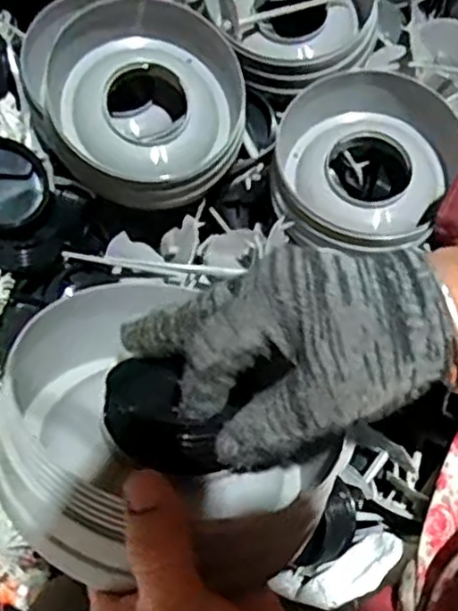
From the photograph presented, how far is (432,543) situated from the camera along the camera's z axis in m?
0.454

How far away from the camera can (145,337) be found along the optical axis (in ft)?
1.098

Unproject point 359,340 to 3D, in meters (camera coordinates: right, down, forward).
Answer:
(0.051, 0.014, 0.269)

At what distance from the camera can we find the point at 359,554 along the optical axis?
0.504 m

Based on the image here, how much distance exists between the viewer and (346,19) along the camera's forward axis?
0.709 m

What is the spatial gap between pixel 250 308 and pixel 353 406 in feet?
0.183

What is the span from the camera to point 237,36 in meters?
0.680

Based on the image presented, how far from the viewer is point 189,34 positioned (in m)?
0.634

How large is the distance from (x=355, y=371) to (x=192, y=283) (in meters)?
0.347

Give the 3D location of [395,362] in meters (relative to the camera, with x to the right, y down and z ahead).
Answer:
(0.066, 0.023, 0.272)

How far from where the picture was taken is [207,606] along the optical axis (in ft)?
0.818

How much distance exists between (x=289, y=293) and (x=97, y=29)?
17.66 inches

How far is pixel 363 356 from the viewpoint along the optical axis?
269 mm

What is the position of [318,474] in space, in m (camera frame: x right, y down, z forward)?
(0.047, 0.089, 0.361)

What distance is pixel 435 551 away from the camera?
1.466 feet

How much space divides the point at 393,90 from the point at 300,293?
40.3 centimetres

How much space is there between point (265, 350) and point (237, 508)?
8.4 cm
